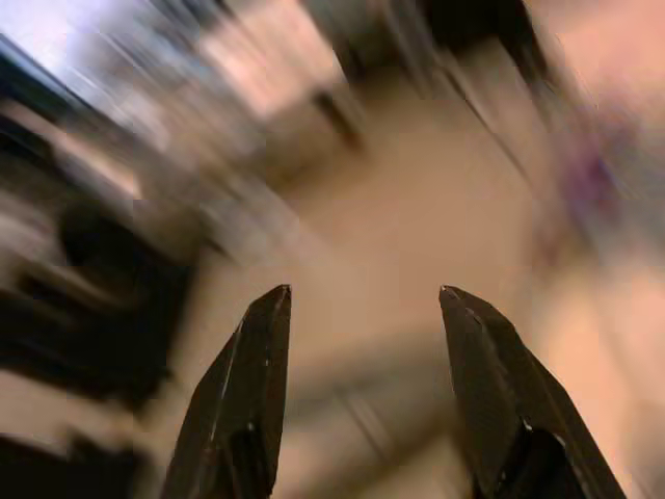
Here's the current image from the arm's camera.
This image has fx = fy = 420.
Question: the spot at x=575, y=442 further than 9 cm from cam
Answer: no

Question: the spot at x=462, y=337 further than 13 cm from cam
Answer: no

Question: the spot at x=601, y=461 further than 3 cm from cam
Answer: yes

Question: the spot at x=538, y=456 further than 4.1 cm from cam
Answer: yes

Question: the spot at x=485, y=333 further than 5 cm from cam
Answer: yes

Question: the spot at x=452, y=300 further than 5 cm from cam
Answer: yes

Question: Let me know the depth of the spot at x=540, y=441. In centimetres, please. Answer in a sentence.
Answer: The z-distance from the camera to the spot at x=540, y=441 is 6.5 cm.

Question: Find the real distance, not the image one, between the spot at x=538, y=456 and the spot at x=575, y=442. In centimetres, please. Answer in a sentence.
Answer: Going straight from the spot at x=538, y=456 to the spot at x=575, y=442 covers 0.6 cm.

